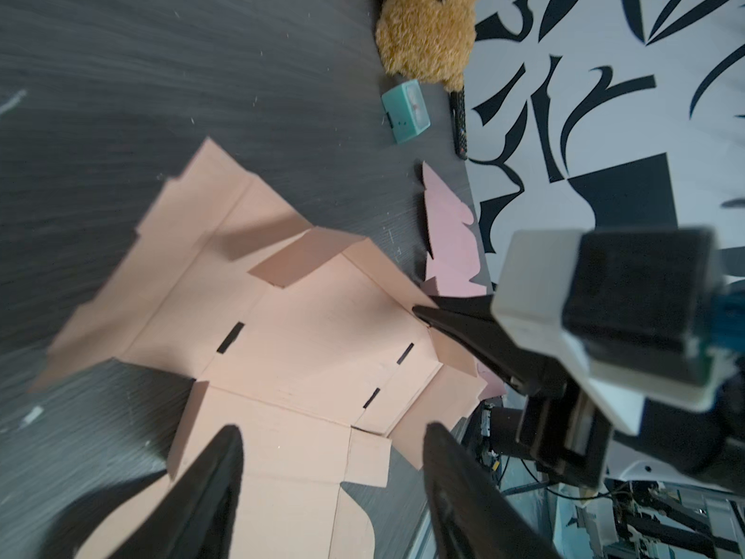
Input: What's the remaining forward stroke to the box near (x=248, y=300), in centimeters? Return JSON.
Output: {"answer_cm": 8.6}
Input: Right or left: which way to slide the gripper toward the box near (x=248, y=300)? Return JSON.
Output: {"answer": "left"}
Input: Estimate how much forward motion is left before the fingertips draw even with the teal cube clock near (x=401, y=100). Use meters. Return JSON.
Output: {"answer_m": 0.364}
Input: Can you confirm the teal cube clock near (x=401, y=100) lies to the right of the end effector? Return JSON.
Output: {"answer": true}
